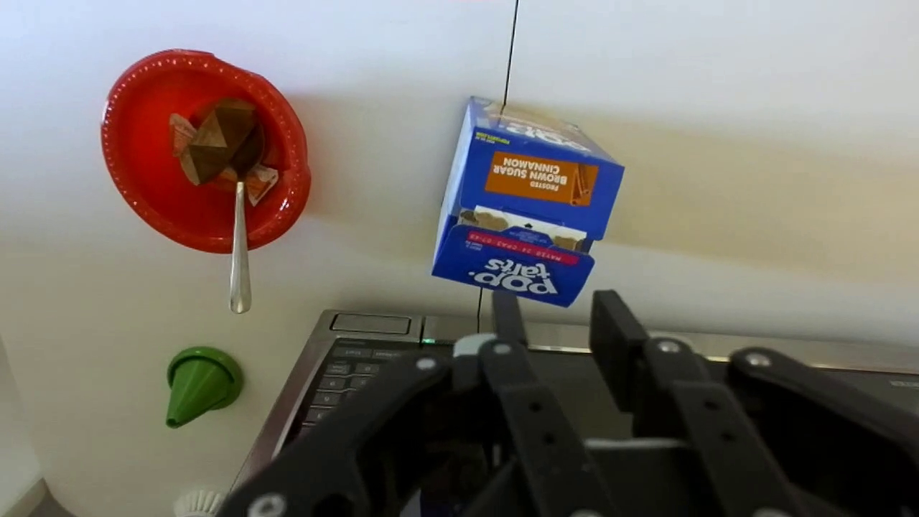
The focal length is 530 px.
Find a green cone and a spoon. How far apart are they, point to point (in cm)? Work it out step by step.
Green cone: at (204, 388), depth ≈ 49.5 cm
Spoon: at (240, 252), depth ≈ 41.0 cm
Offset in the image plane ≈ 14.5 cm
Depth offset = 49.5 - 41.0 = 8.5 cm
Straight-line distance = sqrt(offset in the image plane^2 + depth offset^2) = sqrt(14.5^2 + 8.5^2) = 16.8 cm
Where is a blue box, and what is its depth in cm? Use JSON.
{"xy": [542, 180], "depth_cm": 29.8}
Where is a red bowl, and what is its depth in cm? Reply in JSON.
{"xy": [159, 180], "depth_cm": 41.3}
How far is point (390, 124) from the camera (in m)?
0.42
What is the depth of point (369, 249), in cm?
46.9
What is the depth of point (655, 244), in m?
0.46
